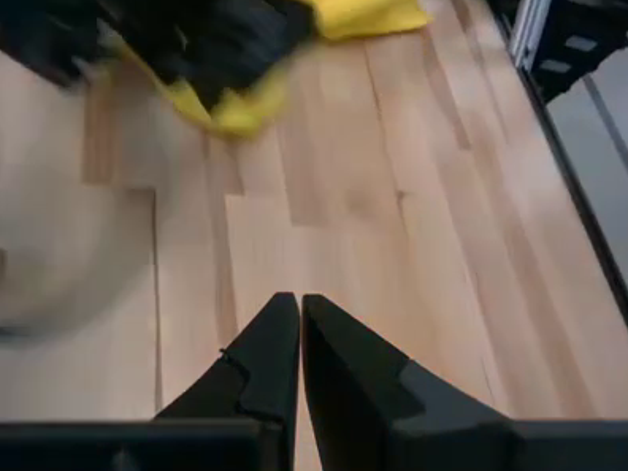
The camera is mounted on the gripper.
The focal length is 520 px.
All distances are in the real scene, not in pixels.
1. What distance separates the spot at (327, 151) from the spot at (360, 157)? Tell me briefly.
The distance is about 2.7 cm.
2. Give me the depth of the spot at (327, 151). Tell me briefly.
About 37.4 cm.
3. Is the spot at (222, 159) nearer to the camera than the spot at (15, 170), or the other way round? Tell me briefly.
The closer one is the spot at (15, 170).
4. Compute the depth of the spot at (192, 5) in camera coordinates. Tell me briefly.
Approximately 22.8 cm.
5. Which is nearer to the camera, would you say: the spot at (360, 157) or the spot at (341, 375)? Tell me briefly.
The spot at (341, 375).
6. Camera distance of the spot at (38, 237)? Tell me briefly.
It's about 25.7 cm away.
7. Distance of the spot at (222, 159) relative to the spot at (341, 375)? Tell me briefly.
They're about 27.3 cm apart.
